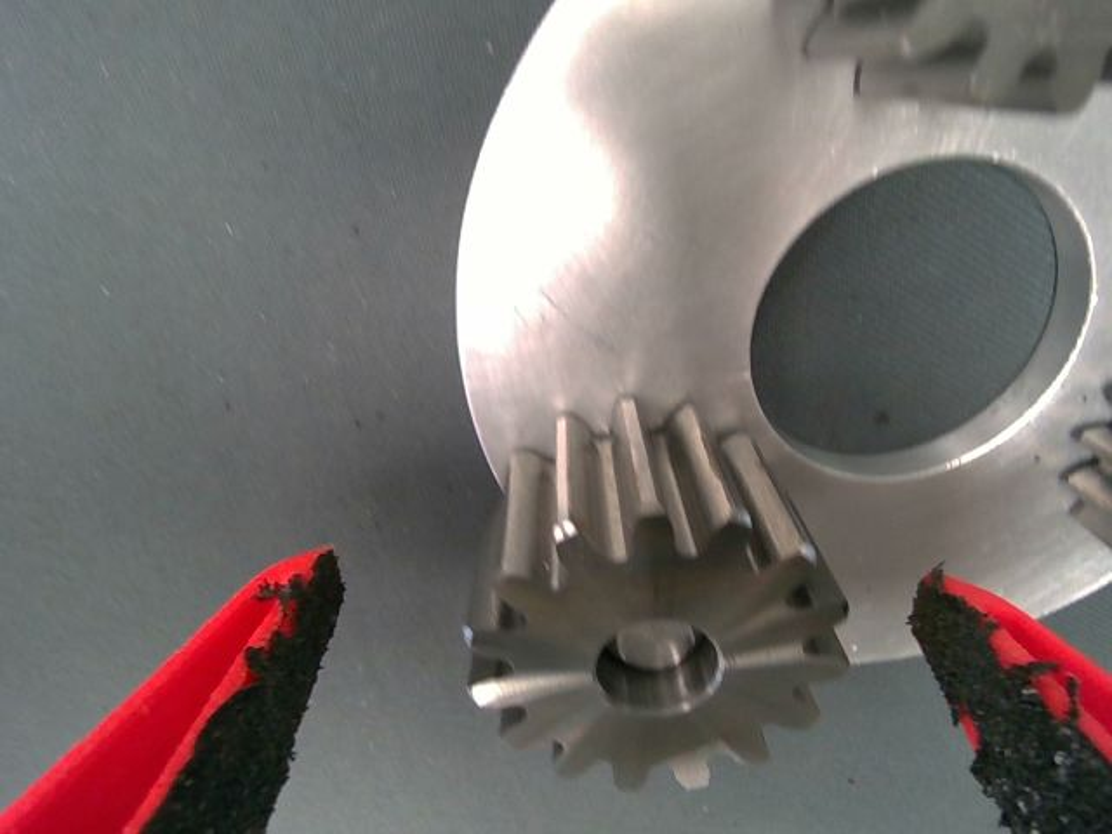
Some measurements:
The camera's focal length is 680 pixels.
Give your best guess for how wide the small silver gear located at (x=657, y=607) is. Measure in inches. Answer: ~1.9 inches.
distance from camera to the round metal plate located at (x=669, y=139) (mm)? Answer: ~84 millimetres.
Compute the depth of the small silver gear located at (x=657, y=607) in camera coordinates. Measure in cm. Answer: ~8.3 centimetres.
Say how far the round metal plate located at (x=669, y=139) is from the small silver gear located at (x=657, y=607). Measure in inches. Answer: ~2.3 inches.
